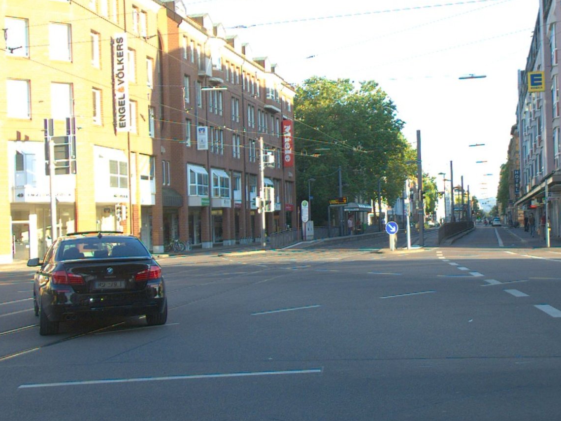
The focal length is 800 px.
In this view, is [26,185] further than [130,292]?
Yes

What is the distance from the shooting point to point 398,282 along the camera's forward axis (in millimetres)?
19927

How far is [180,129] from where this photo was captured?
6202cm

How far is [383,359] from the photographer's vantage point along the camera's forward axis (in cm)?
902

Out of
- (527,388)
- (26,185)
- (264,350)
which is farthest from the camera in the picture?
(26,185)

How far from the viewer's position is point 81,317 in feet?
36.8

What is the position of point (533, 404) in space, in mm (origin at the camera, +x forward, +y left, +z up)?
(6646, -2166, -1583)

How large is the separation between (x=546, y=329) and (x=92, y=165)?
133 feet

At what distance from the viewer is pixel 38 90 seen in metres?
46.3

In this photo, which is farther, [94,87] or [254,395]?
[94,87]

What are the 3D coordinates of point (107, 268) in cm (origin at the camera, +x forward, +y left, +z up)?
(1135, 241, -78)

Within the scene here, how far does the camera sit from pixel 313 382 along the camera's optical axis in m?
7.90

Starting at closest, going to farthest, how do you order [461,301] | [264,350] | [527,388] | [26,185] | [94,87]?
[527,388], [264,350], [461,301], [26,185], [94,87]

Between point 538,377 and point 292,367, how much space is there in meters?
2.70

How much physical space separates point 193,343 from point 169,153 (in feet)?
169

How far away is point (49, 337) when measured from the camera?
11.7 m

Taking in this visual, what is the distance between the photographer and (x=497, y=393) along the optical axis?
7097 mm

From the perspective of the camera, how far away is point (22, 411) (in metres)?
7.40

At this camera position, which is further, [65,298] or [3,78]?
[3,78]

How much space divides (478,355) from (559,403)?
228 centimetres

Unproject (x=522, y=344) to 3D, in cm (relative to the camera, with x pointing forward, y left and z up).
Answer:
(940, -292, -154)

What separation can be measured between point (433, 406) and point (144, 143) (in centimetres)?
4966

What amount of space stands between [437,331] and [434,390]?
12.2 feet
